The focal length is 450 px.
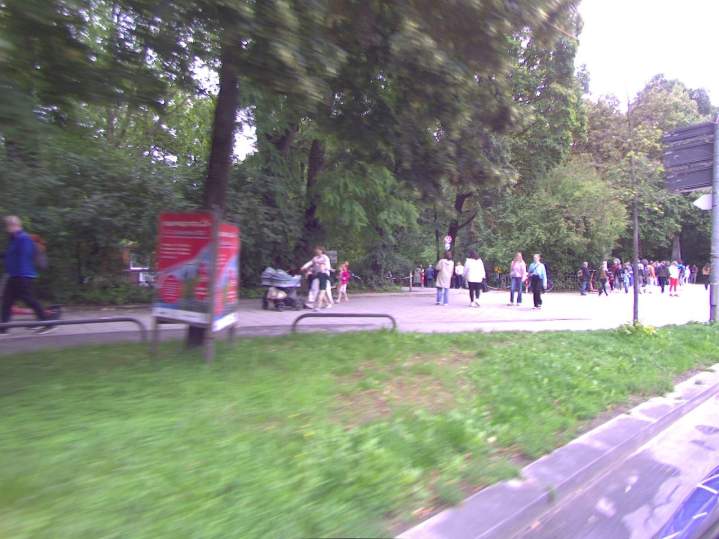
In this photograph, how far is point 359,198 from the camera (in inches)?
585

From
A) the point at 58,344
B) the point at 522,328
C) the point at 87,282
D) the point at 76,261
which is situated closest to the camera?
the point at 58,344

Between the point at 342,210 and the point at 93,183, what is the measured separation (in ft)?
20.9

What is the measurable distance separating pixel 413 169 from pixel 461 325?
4652 millimetres

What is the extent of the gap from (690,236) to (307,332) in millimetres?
56105

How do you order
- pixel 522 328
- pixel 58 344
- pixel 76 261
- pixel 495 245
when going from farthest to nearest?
pixel 495 245 > pixel 76 261 > pixel 522 328 > pixel 58 344

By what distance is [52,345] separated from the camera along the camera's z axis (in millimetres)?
5761

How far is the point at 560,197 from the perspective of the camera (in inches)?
977

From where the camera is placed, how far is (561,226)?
24.8 m

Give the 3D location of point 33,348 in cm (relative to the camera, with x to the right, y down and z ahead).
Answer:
(-394, 92, 535)

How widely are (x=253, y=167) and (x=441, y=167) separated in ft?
28.0

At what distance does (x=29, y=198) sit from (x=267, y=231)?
17.0 feet

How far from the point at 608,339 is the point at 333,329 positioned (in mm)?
4650

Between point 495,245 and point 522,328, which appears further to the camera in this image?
point 495,245

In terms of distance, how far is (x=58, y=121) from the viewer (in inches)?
163

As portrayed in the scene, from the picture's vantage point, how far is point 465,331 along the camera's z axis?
26.6 feet

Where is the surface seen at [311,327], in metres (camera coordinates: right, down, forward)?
(-0.91, 1.05, 8.45)

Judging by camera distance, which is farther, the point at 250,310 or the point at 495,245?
the point at 495,245

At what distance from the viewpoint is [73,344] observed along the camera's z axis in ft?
18.4

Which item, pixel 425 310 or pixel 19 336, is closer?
pixel 19 336

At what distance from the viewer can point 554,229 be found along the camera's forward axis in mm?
24886

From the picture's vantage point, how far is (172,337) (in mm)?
6247

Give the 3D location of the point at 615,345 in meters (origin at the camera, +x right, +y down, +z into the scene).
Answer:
(3.99, 1.14, 7.02)
